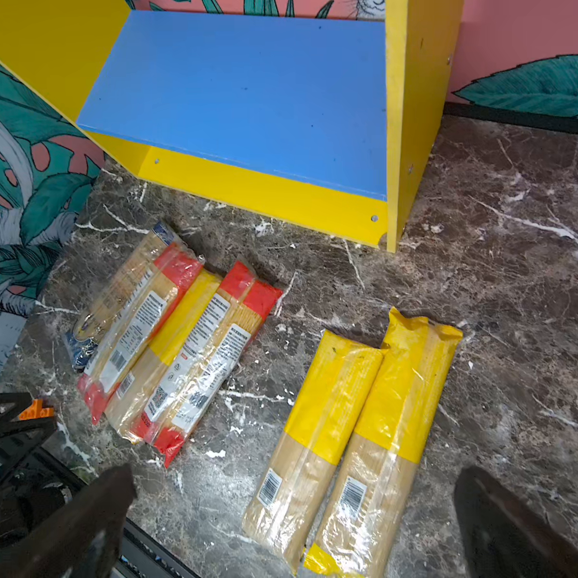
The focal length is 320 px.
Must the end effector translate rightward to align with the white label located at (233,344)?
Answer: No.
Tool tip moves 70 centimeters along its heading. Still short of the white label located at (233,344) afterwards?
Answer: No.
